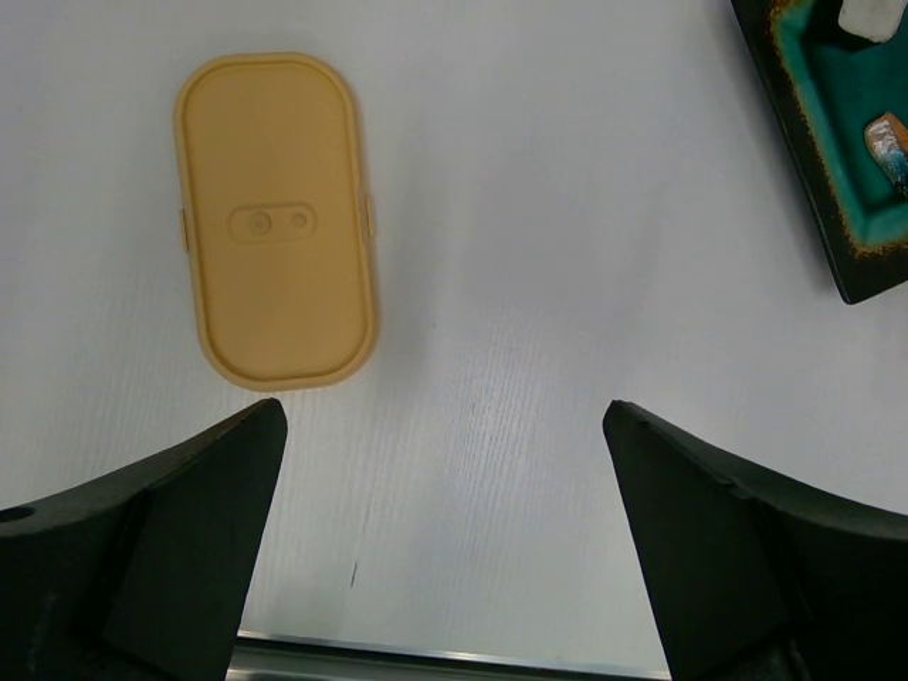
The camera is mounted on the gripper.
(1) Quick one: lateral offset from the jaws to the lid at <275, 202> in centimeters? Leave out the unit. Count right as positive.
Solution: -10.0
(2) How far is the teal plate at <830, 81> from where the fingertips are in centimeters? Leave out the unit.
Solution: 34.8
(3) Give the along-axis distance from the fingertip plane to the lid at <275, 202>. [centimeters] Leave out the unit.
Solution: 17.7
